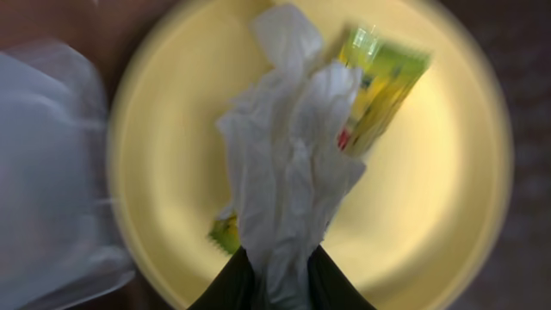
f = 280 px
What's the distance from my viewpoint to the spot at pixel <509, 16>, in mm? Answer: Somewhere near 154 mm.
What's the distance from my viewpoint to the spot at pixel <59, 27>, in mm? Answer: Somewhere near 167 mm.
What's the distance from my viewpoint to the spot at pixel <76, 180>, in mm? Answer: Somewhere near 153 mm.
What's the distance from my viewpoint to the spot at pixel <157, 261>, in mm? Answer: Somewhere near 131 mm.
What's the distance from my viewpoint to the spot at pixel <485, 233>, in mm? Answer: Somewhere near 125 mm.
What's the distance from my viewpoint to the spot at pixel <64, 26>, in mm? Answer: Somewhere near 167 mm.
